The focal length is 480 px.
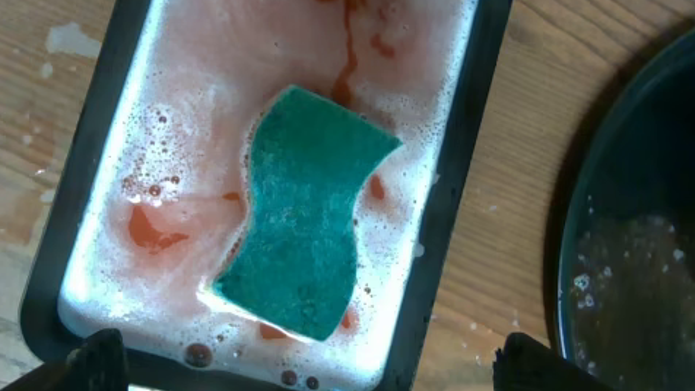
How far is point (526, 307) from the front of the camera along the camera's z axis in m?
0.30

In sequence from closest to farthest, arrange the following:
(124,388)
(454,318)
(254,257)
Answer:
(124,388) → (254,257) → (454,318)

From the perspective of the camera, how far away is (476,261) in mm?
294

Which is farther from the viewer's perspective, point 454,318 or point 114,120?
point 454,318

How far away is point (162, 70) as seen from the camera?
24.2 centimetres

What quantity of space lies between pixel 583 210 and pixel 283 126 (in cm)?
19.2

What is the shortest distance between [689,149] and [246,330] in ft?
0.99

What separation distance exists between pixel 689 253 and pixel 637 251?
4.0cm

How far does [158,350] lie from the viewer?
243mm

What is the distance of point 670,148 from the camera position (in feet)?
1.04

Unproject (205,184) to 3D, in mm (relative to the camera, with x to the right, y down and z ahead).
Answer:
(-76, -6, 248)

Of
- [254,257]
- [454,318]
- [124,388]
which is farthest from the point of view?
[454,318]

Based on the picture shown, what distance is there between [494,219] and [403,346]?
0.10 meters

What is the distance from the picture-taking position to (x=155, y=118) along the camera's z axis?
24.2cm

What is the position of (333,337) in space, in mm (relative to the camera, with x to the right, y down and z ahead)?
(-8, 79, 266)

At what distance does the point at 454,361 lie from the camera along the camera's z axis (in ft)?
0.95

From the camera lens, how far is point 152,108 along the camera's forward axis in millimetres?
241

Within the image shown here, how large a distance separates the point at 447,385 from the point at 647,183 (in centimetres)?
17.9

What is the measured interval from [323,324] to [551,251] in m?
0.16

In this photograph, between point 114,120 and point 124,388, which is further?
point 114,120

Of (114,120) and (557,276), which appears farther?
(557,276)

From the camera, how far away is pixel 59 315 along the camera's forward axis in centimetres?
22.6

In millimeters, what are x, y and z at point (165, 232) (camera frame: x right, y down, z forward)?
(-96, 19, 243)
